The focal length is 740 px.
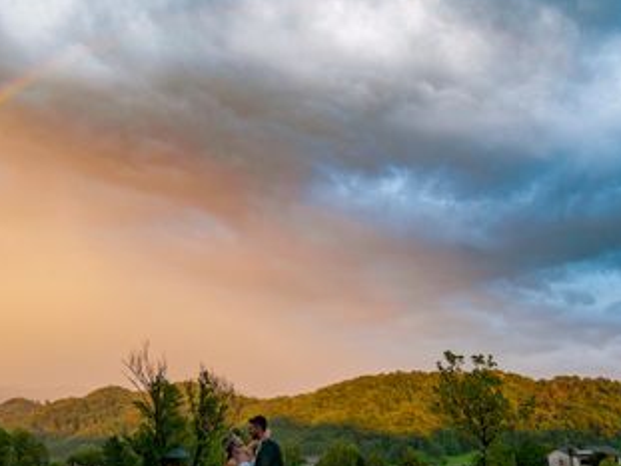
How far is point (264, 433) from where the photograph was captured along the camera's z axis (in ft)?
47.4

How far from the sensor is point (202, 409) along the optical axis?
66485 mm

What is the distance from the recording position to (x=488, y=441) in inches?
1140

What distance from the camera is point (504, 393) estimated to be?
98.9 ft
